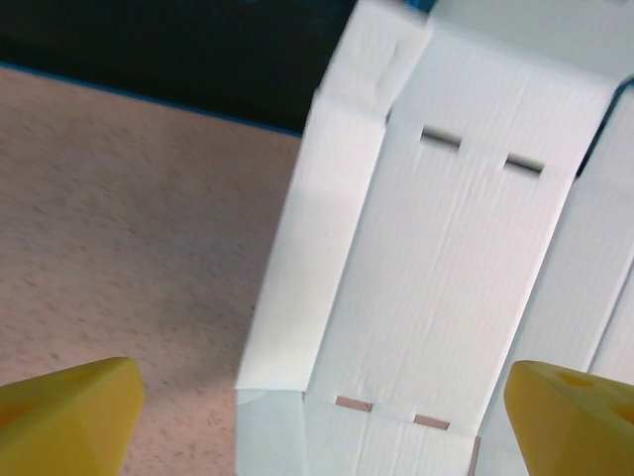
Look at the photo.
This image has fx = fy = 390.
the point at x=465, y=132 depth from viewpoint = 18.4 cm
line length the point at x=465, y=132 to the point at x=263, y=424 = 17.0 cm
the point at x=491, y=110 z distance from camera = 18.3 cm
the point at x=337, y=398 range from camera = 20.0 cm
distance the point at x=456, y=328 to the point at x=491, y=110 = 10.9 cm
